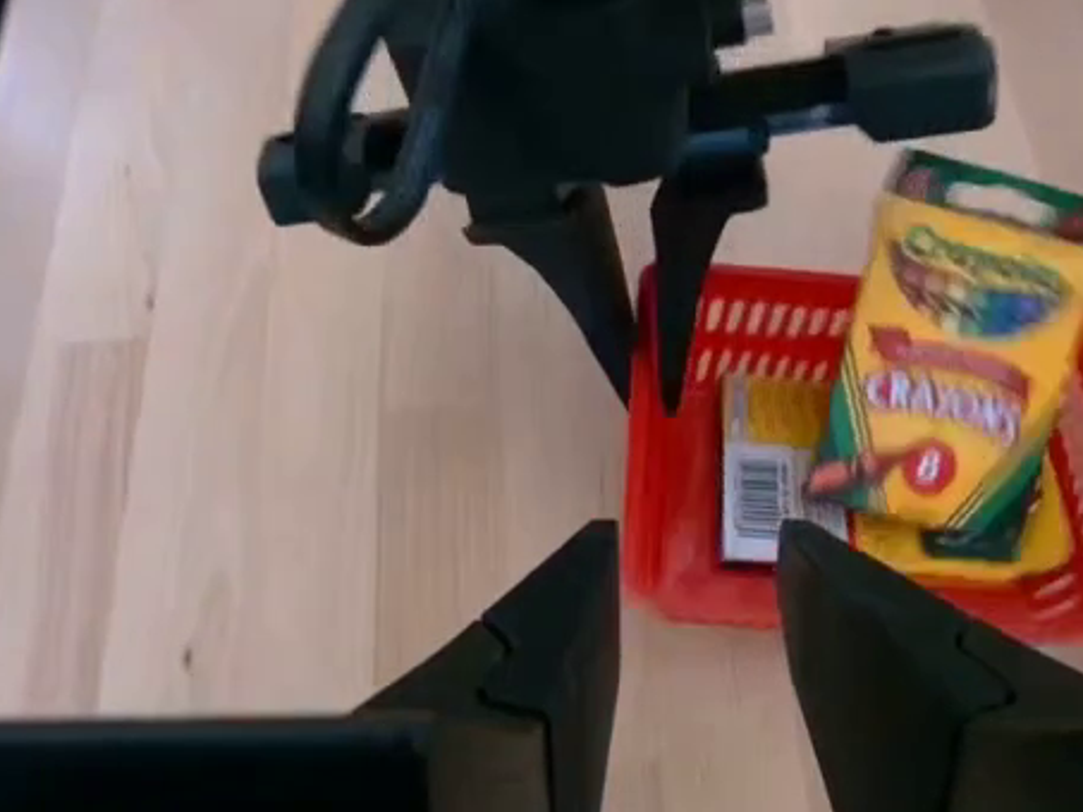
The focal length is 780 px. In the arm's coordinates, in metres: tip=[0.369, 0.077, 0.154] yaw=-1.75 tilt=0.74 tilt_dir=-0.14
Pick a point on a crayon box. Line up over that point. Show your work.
Crayon box: at (955, 378)
Where the gripper would land: (686, 661)
Offset right in the picture ~ 0.077 m
Offset up in the picture ~ 0.073 m
Picture right, in the arm's axes = (cos(yaw), sin(yaw)) = (cos(-1.75), sin(-1.75)) = (-0.178, -0.984)
Picture up, in the arm's axes = (-sin(yaw), cos(yaw)) = (0.984, -0.178)
Move = offset right * picture right + offset up * picture up = 0.077 * (-0.178, -0.984) + 0.073 * (0.984, -0.178) = (0.058, -0.089) m
New position = tip + move = (0.369, 0.077) + (0.058, -0.089) = (0.427, -0.012) m
Length of the move = sqrt(0.058**2 + (-0.089)**2) = 0.106 m
Already lined up (within 0.02 m)? 0.106 >= 0.02, so no
